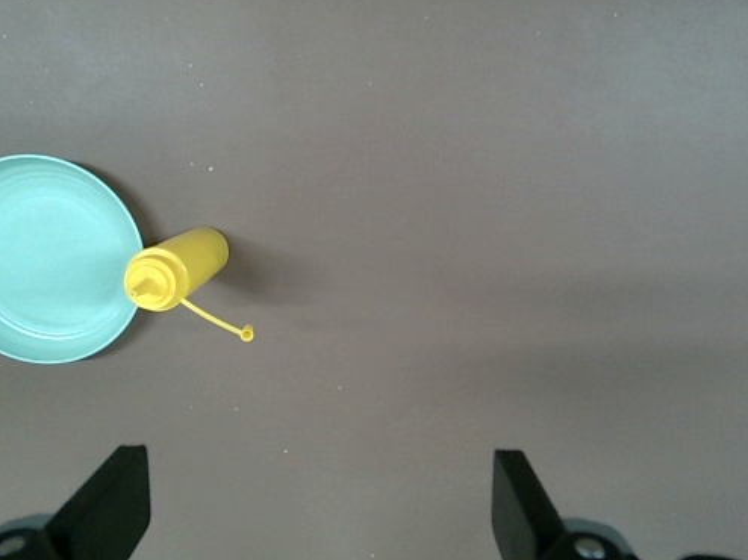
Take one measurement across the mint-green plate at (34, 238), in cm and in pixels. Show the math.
Real size ~ 19.8 cm
Opposite edges: (24, 361), (44, 156)
Apparent size = sqrt((44 - 24)**2 + (361 - 156)**2) = 206 px
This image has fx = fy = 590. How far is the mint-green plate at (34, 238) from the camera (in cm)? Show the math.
Distance = focal length * real size / apparent size = 590 * 19.8 / 206 = 56.7 cm
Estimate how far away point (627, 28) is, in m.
0.532
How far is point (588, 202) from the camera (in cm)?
55.8
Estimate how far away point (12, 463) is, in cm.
60.2
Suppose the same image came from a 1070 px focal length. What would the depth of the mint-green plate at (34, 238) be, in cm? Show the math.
Distance = focal length * real size / apparent size = 1070 * 19.8 / 206 = 102.8 cm
